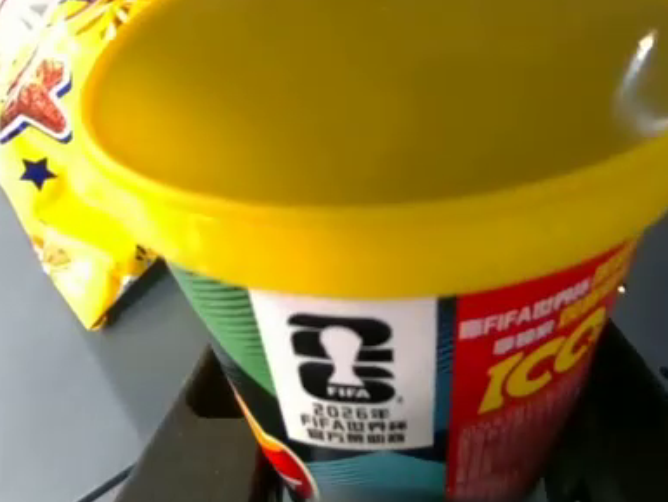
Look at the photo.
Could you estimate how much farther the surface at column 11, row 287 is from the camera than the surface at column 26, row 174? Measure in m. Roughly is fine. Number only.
0.05
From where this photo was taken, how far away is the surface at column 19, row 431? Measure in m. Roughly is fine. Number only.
0.26
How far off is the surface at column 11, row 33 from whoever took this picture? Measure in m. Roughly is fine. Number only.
0.47
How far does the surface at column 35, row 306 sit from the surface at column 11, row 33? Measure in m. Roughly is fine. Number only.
0.27
